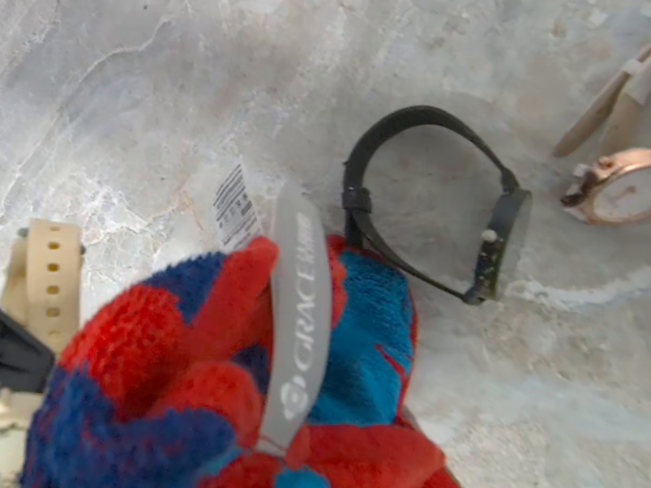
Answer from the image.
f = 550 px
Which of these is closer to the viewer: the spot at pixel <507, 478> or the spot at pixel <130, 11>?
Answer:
the spot at pixel <507, 478>
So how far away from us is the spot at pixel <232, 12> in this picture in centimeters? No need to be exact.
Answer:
approximately 28 centimetres
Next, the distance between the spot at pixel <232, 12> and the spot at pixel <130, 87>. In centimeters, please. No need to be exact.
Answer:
approximately 7 centimetres
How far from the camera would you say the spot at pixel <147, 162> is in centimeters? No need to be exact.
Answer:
approximately 29 centimetres
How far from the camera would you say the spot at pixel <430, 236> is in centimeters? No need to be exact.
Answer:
approximately 26 centimetres
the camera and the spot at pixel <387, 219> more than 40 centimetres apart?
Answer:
no
